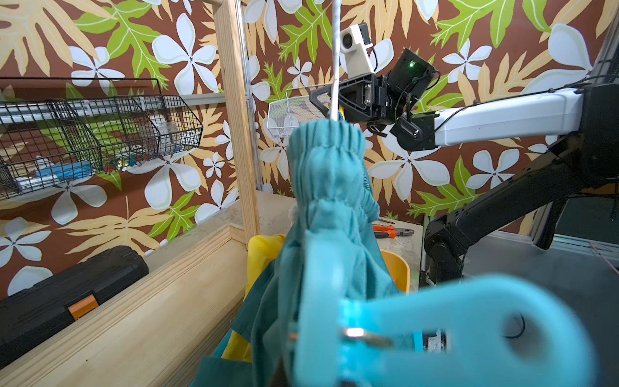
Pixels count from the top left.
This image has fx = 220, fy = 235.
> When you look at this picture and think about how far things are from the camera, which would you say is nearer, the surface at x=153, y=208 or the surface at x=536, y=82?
The surface at x=536, y=82, it seems.
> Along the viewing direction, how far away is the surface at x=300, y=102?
It's 84.3 centimeters away.
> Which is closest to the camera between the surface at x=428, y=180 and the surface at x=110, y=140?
The surface at x=110, y=140 sits closer.
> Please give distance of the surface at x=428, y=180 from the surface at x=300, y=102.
It's about 52.1 centimeters.
